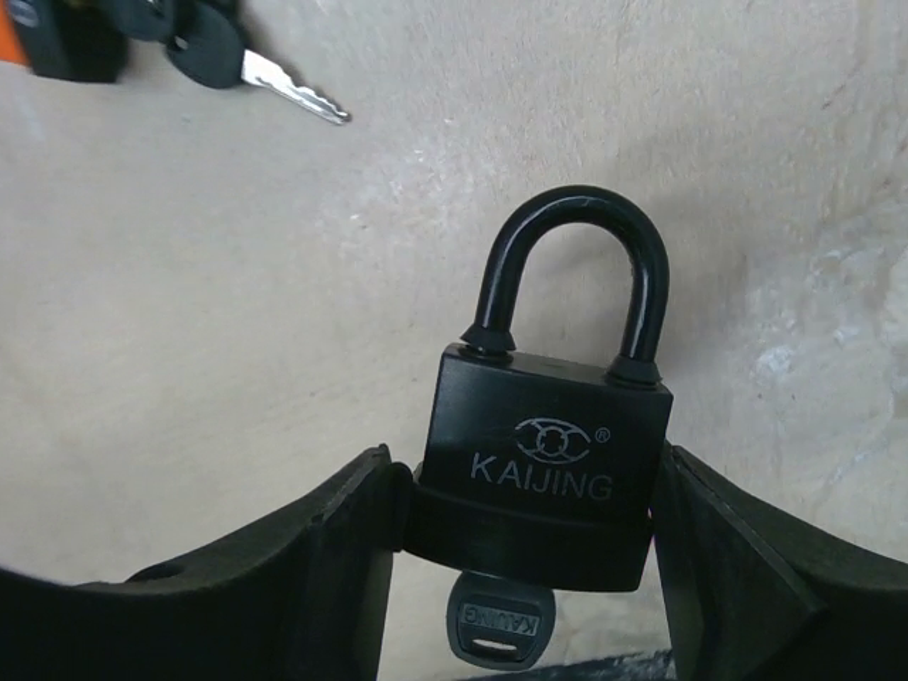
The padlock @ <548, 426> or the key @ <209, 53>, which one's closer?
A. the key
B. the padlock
B
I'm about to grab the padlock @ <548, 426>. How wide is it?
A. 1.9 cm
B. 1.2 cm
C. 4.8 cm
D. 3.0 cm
C
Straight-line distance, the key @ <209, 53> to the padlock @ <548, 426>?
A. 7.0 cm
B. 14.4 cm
B
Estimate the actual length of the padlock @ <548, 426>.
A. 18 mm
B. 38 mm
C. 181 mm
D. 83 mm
D
